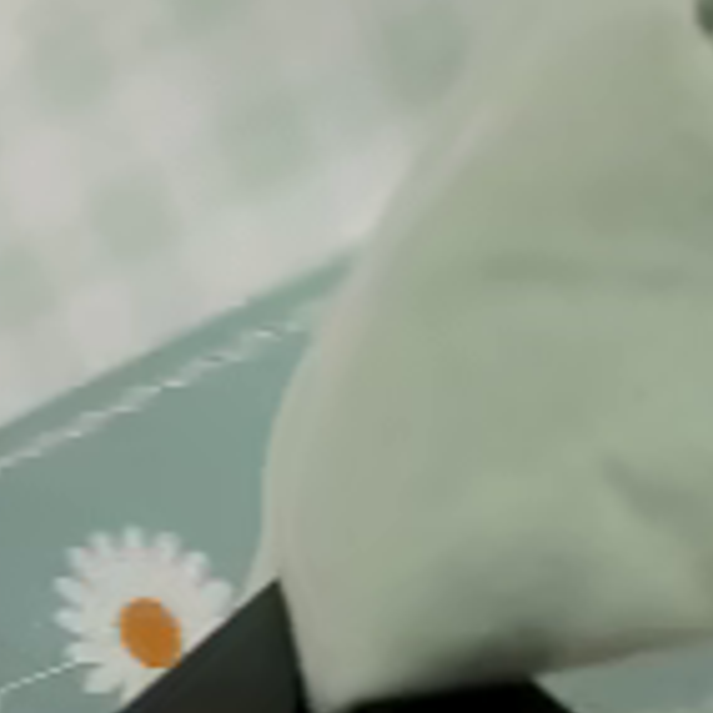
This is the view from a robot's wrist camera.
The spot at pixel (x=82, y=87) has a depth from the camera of 539 mm.
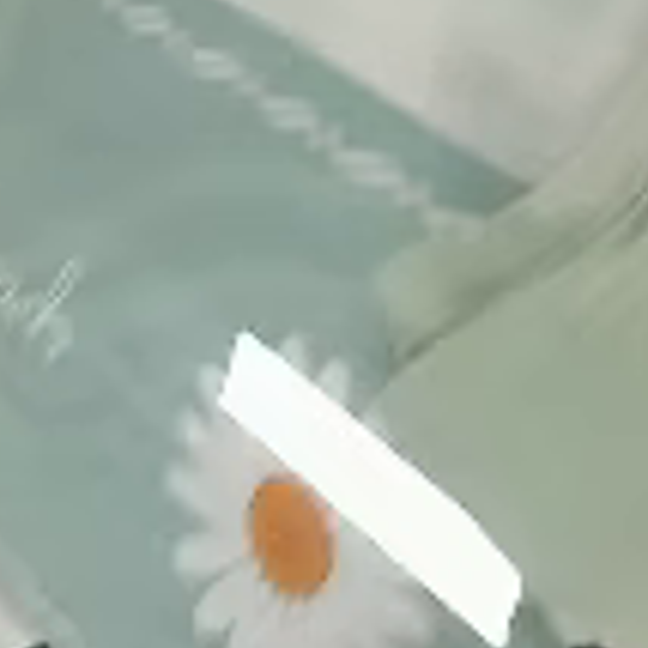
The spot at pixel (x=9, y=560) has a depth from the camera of 556 mm.
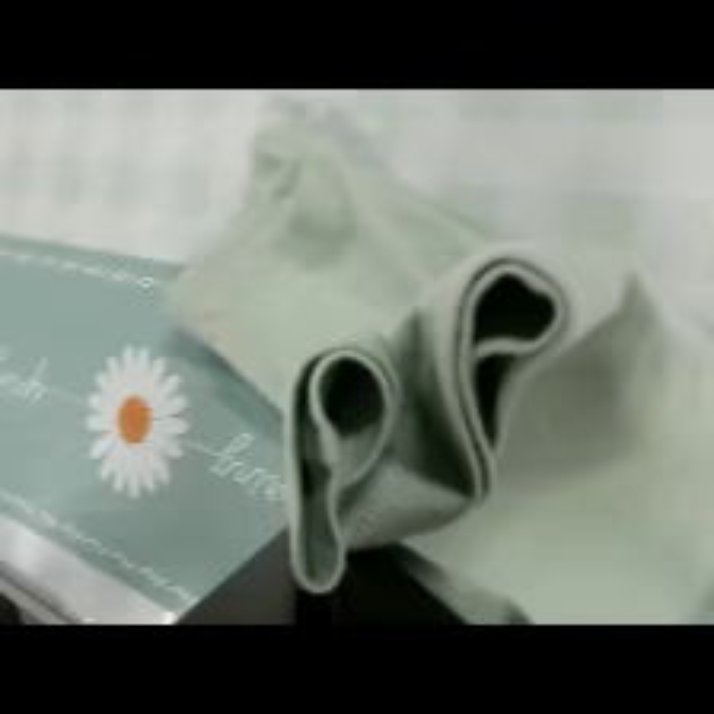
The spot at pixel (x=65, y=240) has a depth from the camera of 680 mm.
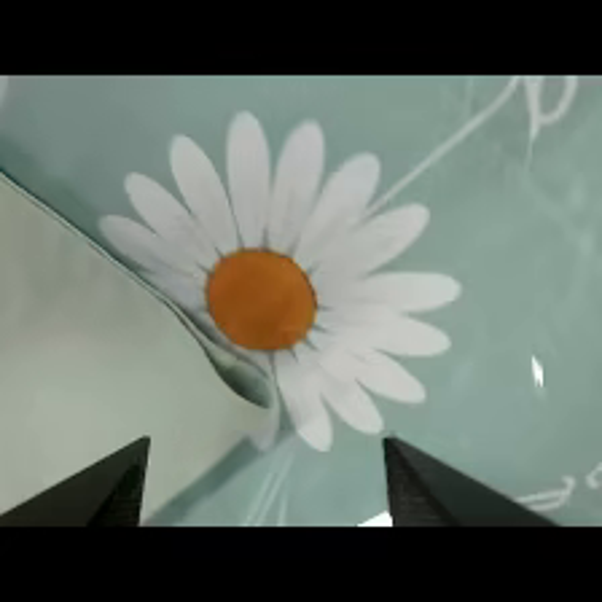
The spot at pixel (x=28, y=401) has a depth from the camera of 260 mm.
